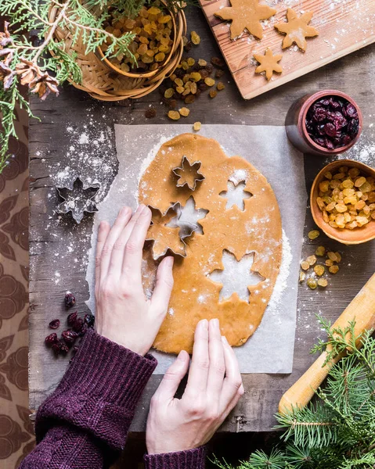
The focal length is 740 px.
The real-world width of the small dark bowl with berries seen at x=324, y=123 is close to 0.091 m.
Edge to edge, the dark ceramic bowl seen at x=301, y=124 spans 0.092 m.
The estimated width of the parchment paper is 0.316 m.
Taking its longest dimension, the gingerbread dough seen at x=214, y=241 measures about 0.264 m.
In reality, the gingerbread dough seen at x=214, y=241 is 0.173 m wide.
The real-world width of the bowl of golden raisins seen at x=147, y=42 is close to 0.105 m.
